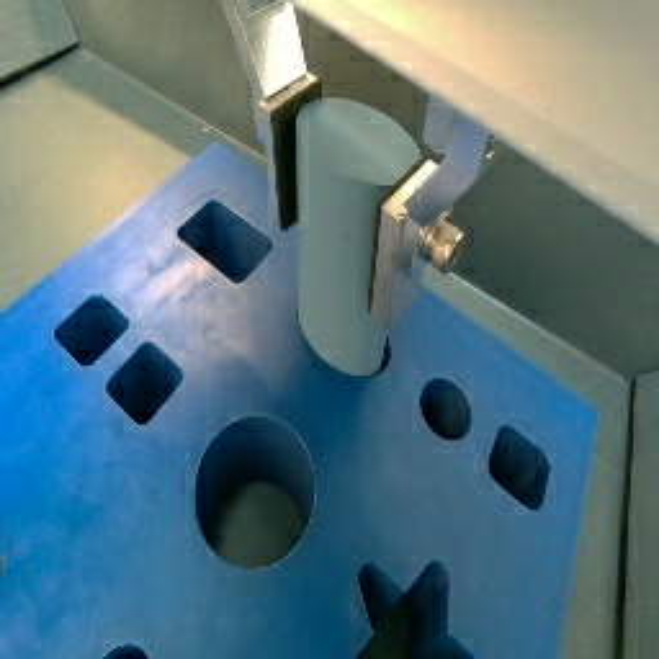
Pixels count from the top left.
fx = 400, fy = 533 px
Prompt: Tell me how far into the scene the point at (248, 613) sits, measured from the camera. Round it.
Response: It's roughly 13 centimeters from the lens.

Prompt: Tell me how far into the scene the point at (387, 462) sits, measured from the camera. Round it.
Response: It's roughly 15 centimeters from the lens.

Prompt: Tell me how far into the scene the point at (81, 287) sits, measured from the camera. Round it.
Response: It's roughly 18 centimeters from the lens.

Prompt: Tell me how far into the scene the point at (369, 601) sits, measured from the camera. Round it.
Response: It's roughly 15 centimeters from the lens.

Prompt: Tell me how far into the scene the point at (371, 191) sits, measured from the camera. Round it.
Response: It's roughly 12 centimeters from the lens.

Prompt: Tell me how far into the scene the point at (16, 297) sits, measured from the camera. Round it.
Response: It's roughly 23 centimeters from the lens.

